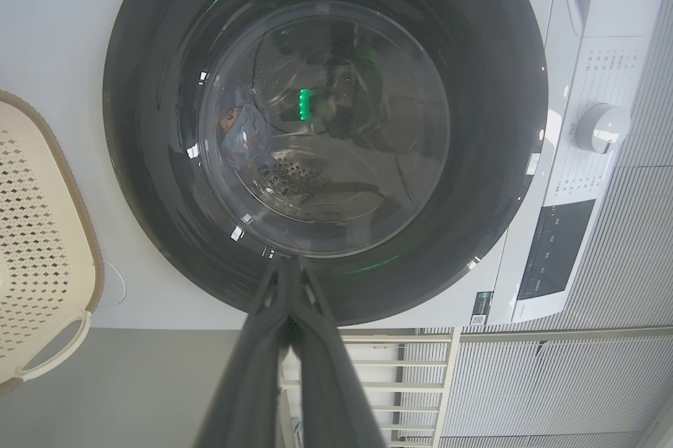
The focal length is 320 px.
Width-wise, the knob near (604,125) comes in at 2.2 inches.
